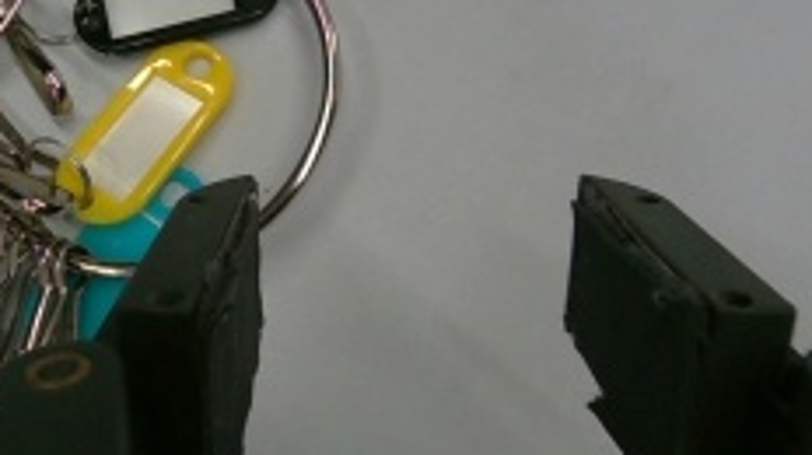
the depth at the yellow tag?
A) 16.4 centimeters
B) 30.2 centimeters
A) 16.4 centimeters
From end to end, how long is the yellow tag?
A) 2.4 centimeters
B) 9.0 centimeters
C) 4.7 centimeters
C) 4.7 centimeters
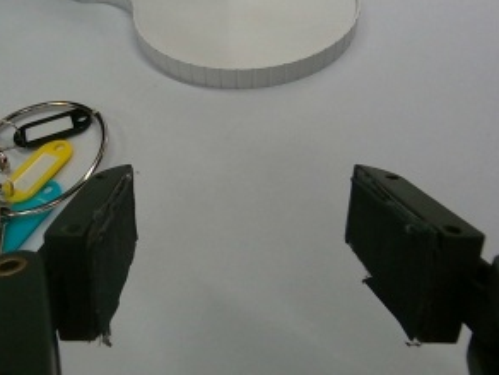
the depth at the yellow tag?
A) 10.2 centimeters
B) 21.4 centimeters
B) 21.4 centimeters
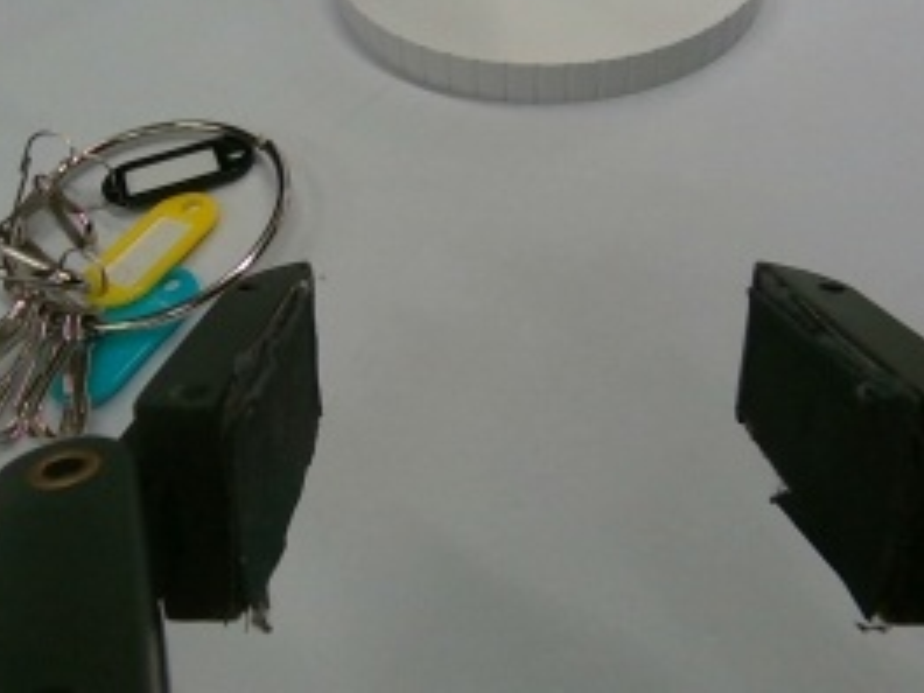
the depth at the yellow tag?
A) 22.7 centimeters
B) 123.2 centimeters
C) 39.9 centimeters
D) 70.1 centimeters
A) 22.7 centimeters
